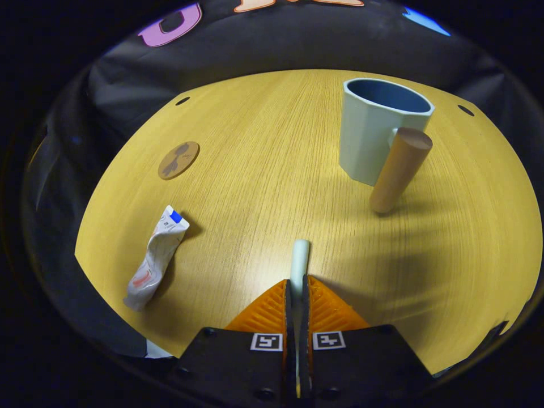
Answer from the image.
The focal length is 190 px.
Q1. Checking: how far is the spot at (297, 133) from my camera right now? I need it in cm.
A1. 22.9 cm

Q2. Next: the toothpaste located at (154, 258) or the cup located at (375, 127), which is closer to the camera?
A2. The cup

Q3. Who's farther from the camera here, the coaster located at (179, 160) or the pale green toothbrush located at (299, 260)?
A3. The coaster

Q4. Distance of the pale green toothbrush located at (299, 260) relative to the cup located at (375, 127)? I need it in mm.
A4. 135 mm

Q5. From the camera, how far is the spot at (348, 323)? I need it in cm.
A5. 7.2 cm

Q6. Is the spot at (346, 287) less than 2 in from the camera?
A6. No

